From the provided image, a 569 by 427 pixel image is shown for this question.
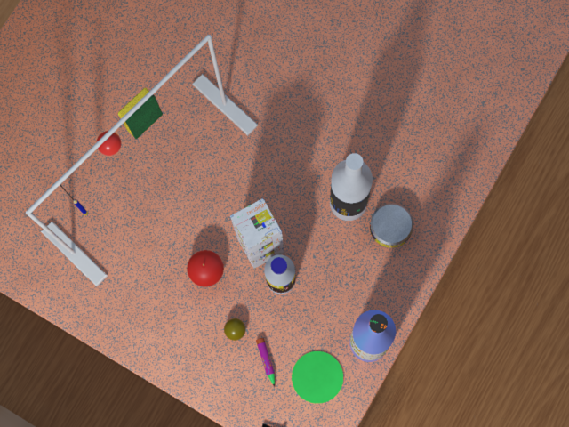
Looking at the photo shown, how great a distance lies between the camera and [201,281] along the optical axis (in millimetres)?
2092

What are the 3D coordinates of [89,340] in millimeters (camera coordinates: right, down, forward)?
(-384, 249, 2125)

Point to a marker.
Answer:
[266, 359]

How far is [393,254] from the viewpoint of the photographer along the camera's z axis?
214.9 centimetres

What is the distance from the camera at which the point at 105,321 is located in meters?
2.13

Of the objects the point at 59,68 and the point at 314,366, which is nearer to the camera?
the point at 314,366

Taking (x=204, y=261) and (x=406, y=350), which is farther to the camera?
(x=406, y=350)

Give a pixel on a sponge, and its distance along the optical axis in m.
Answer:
[141,114], 1.887 m

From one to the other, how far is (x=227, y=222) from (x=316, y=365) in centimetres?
33.5

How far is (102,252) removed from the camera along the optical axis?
85.21 inches

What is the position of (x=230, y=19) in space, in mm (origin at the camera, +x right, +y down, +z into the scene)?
(-113, -408, 2271)

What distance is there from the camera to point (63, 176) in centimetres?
181.4

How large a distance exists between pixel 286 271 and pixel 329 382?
0.25 meters

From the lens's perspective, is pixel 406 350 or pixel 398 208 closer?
pixel 398 208

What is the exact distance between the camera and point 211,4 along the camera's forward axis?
2.28 metres

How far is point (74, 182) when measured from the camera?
2198 millimetres

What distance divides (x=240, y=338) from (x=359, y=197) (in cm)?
36.9

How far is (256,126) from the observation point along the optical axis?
2.21 meters

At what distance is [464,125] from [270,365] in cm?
62.6
